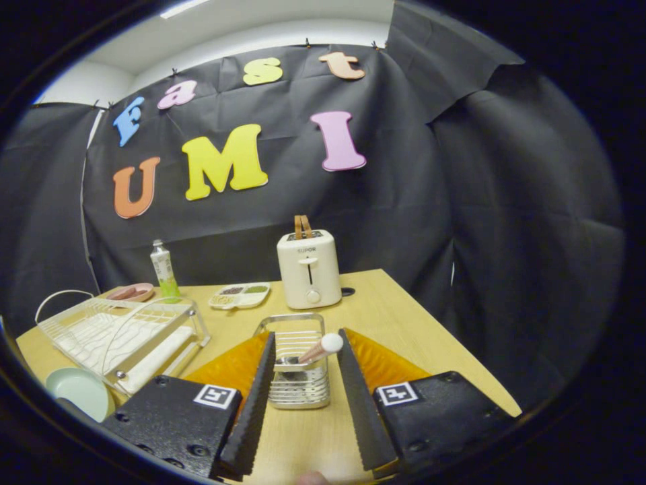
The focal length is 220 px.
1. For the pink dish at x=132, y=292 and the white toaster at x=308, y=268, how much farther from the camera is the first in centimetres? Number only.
11.8
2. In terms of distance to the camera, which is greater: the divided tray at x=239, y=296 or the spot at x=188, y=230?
spot at x=188, y=230
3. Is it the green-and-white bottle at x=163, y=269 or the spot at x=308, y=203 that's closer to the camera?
green-and-white bottle at x=163, y=269
